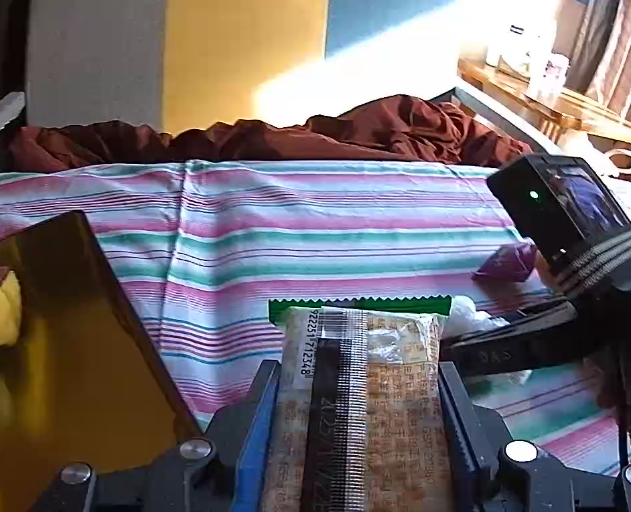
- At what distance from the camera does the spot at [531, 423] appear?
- 238 millimeters
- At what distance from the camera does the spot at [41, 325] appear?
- 260 millimeters
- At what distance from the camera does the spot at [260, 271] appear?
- 331 millimeters
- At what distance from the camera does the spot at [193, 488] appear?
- 67 millimeters
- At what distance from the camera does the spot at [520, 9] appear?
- 1187 millimeters
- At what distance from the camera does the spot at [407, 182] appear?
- 490 millimeters
